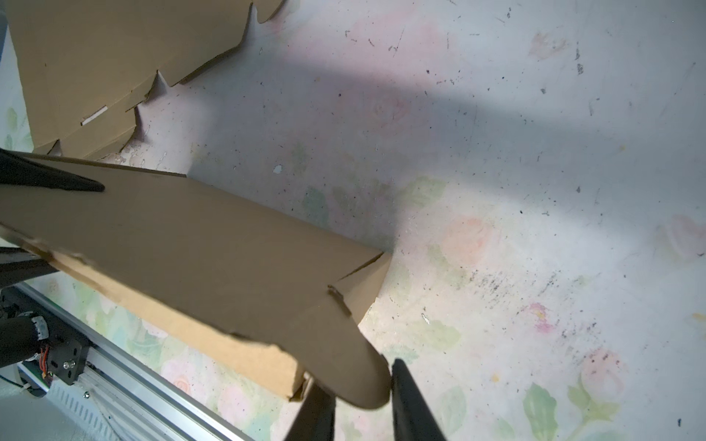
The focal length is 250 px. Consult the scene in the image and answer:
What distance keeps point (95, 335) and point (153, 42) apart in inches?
15.93

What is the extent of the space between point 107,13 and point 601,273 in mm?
676

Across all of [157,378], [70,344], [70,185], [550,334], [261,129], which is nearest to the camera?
[70,185]

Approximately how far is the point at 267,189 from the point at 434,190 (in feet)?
0.633

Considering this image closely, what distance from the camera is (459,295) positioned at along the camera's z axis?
25.0 centimetres

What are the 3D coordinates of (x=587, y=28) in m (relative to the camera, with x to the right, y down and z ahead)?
(0.204, -0.171, 0.224)

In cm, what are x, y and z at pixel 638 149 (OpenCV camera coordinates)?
(24.2, -6.7, 21.5)

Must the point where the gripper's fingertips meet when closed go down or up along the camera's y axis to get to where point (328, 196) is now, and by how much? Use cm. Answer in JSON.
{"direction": "up", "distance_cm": 8.7}

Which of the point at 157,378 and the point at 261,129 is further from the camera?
the point at 157,378

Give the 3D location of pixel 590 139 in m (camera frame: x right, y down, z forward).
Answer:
(0.207, -0.078, 0.224)

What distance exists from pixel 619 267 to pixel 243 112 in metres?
0.418

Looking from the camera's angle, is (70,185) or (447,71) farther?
(447,71)

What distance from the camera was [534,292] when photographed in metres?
0.235

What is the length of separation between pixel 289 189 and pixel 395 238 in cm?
13.5

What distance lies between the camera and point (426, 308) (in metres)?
0.258

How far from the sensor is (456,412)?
0.826ft

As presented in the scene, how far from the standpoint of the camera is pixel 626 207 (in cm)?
21.8

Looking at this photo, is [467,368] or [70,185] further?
[467,368]

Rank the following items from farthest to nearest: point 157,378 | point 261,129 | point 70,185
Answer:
point 157,378 > point 261,129 > point 70,185

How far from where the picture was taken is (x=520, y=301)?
0.780ft

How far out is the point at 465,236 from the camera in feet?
0.815

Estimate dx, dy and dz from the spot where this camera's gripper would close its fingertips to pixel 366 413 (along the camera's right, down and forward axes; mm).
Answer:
(9, 137, 179)

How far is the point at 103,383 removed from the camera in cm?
36.9

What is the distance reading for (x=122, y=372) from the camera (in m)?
0.360

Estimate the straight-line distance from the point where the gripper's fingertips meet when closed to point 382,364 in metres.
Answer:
0.013

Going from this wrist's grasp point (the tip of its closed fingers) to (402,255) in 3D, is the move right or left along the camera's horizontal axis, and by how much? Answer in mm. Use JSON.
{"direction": "right", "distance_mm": 47}

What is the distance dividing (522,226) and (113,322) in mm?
547
